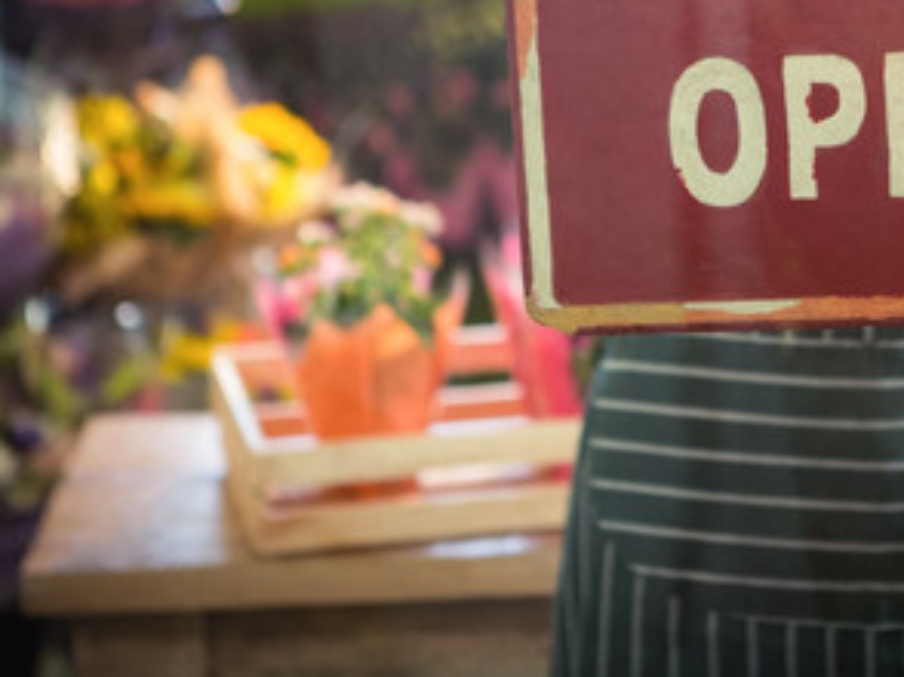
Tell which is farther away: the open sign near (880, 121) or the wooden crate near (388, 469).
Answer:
The wooden crate is further.
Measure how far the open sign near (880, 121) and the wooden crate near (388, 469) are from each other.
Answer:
roughly 1006 mm
